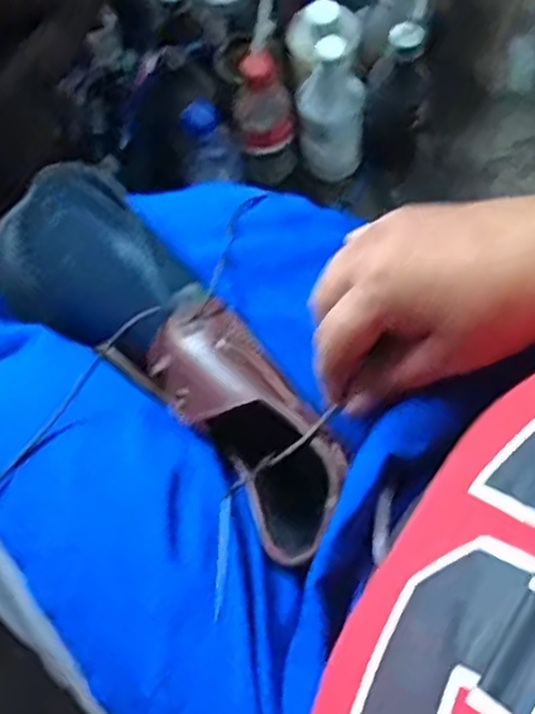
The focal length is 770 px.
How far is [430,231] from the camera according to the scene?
307mm

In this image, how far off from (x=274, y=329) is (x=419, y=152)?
0.56 meters

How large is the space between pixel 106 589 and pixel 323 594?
0.332 feet

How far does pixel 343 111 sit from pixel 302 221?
446 mm

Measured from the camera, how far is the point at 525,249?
299 mm

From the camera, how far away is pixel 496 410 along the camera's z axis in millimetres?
299

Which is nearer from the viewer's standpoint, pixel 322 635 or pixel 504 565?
pixel 504 565

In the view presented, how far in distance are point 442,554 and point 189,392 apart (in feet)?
0.58

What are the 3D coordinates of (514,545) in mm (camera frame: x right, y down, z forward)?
(75, 57, 227)

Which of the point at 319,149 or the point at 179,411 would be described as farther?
the point at 319,149

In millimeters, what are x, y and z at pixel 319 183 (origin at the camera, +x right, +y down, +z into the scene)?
(61, -200, 905)

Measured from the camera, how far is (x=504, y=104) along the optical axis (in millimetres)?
950

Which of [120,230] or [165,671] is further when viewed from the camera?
[120,230]

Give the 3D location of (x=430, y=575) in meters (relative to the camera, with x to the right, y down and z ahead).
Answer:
(0.053, 0.071, 0.243)

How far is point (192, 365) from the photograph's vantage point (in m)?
0.39

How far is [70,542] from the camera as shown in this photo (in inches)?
14.17

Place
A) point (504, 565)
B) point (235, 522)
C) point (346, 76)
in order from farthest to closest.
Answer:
1. point (346, 76)
2. point (235, 522)
3. point (504, 565)

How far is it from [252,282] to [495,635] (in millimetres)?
237

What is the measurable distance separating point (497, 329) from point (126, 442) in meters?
0.18

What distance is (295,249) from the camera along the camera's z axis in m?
0.42

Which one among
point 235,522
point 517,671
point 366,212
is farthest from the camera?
point 366,212

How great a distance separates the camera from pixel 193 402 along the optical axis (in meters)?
0.39

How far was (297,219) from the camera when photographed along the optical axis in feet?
1.42
